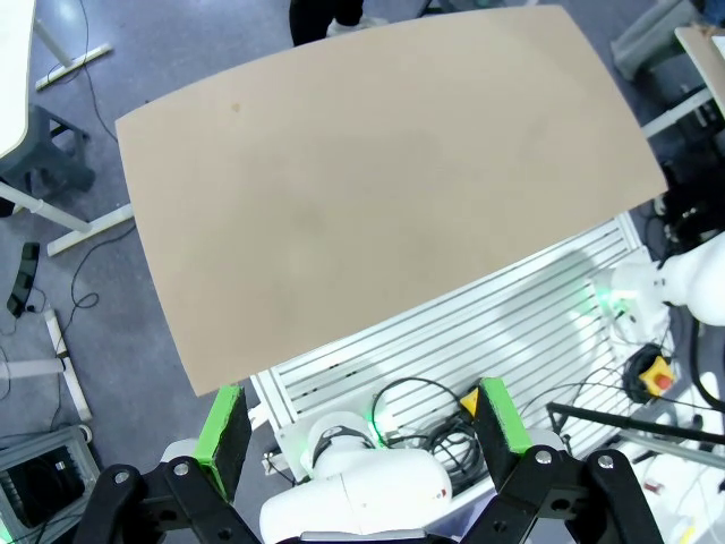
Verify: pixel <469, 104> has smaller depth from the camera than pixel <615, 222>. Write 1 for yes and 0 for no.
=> 1
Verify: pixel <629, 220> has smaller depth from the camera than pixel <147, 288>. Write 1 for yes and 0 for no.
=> 1
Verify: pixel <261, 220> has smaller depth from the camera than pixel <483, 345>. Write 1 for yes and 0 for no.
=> 1
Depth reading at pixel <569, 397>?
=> It's roughly 89.2 centimetres from the lens.
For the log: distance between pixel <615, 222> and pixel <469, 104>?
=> Looks like 53.0 centimetres.
